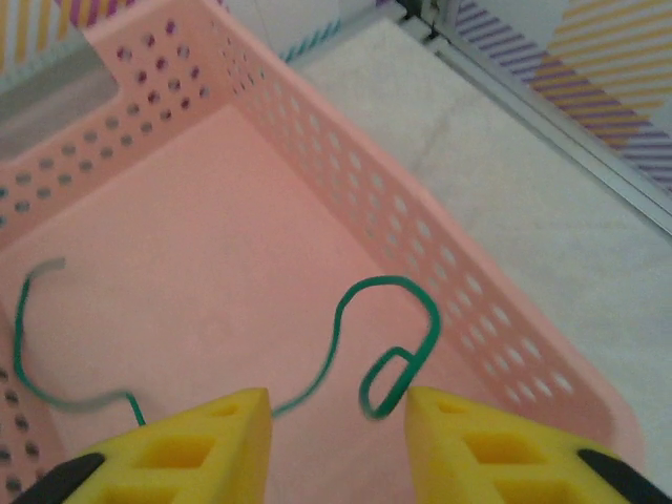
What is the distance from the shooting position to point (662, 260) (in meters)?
0.225

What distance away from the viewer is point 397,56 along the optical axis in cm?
30.4

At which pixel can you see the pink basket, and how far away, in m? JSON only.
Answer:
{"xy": [347, 179], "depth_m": 0.200}

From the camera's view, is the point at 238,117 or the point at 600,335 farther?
the point at 238,117

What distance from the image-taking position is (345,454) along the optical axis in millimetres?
199

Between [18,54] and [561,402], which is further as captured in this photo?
[18,54]

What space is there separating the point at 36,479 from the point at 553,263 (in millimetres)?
281

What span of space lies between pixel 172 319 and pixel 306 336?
7.7 centimetres

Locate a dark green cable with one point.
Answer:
(378, 279)

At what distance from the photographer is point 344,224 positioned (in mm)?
238

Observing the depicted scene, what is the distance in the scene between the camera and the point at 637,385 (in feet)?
0.665

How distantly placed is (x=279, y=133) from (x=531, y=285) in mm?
166

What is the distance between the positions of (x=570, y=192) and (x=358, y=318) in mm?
150

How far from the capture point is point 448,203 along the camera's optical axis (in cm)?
25.3

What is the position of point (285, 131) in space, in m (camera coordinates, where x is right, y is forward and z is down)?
(-0.026, 0.230, -0.068)

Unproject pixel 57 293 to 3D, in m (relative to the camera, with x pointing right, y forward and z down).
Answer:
(-0.163, 0.244, 0.024)

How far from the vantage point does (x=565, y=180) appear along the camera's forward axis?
0.251m

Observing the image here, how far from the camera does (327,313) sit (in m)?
0.226

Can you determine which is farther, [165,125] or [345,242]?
[165,125]
